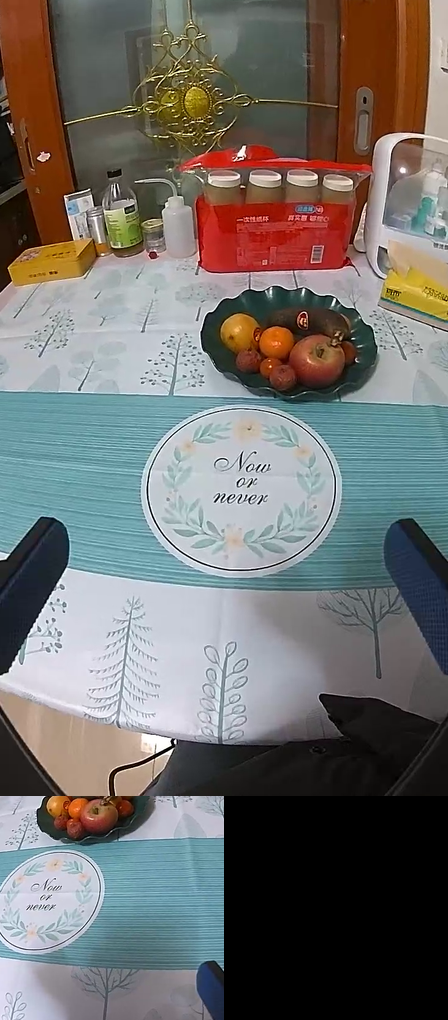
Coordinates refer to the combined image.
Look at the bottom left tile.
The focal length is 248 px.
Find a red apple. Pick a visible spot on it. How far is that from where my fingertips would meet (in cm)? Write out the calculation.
Where the fingertips would meet: pixel (94, 958), depth ≈ 12.9 cm
Red apple: pixel (100, 816), depth ≈ 40.8 cm
Ahead = object depth − fingertip depth = 40.8 − 12.9 = 27.9 cm
Right of the fingertips ≈ 1.2 cm
Down from the fingertips ≈ -16.2 cm
Total distance = √(ahead² + right² + down²) = √(27.9² + 1.2² + (-16.2)²) = 32.3 cm
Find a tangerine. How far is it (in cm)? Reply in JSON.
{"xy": [78, 808], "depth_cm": 46.4}
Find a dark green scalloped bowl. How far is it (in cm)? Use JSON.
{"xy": [142, 798], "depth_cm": 47.0}
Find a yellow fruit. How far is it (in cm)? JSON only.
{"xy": [57, 804], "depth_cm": 47.7}
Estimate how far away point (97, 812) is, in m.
0.419
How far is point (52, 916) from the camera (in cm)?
38.0
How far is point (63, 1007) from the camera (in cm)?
29.4
